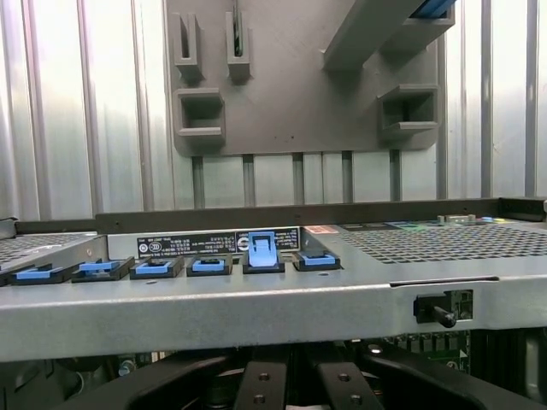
1. Relative to the camera, is the blue latches @ (261, 253) nearer than pixel (524, 213)? Answer yes or no.
Yes
2. Is pixel (230, 165) or is pixel (536, 317) the farther one from the camera?
pixel (230, 165)
3. From the camera, how far is pixel (232, 286) in centimeters? Just the number.
10.8
4. Of pixel (432, 388) and pixel (45, 155), which one is farther from the camera?
pixel (45, 155)
5. How far is pixel (521, 347) from where the picture was taken in centimeters? Just the number.
26.8
6. Not the pixel distance, the real one: how far is the blue latches @ (261, 253) from pixel (524, 213) in centimeters? Just the number.
21.3
7. how far is pixel (232, 286) from pixel (536, 317) in real life
Measure in centimeters. Just the number.
9.8
